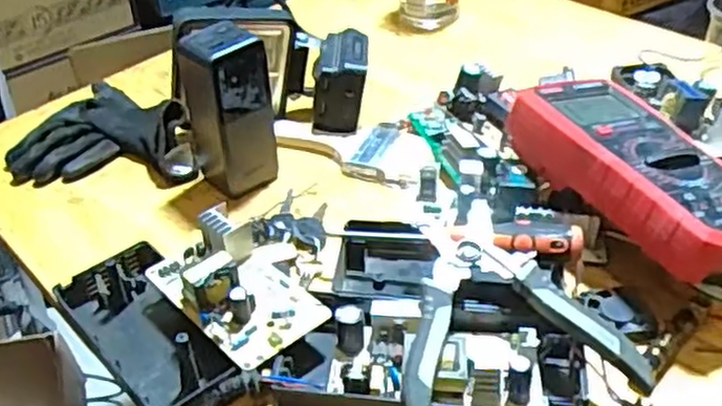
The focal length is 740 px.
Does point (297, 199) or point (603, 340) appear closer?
point (603, 340)

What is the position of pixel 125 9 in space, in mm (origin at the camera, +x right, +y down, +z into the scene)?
(-450, -367, 1405)

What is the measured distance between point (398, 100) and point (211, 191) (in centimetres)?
20.0

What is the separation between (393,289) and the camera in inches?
20.88

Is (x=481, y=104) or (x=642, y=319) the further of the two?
(x=481, y=104)

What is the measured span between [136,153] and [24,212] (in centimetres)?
11.0

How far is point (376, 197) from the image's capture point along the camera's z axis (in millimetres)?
610

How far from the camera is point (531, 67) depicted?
0.752 meters

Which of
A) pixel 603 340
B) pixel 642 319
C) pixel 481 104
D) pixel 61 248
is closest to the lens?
pixel 603 340

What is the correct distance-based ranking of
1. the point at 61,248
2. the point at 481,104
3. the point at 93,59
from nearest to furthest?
the point at 61,248
the point at 481,104
the point at 93,59

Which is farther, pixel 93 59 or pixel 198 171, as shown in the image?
pixel 93 59

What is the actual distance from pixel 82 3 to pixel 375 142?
3.039ft

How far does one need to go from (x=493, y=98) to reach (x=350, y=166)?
0.423ft

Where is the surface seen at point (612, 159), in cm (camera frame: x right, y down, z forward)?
(15.8, -2.6, 49.6)

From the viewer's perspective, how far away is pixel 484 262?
0.478 metres

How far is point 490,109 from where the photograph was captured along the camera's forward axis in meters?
0.630

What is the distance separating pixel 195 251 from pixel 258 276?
0.053m

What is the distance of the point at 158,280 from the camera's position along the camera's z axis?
0.500 metres

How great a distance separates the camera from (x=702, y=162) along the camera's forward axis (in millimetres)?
516

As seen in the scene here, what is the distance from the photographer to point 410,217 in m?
0.592

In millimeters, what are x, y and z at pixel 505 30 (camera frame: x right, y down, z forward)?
(150, -180, 823)

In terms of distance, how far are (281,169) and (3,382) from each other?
0.667m

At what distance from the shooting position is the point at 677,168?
19.92 inches
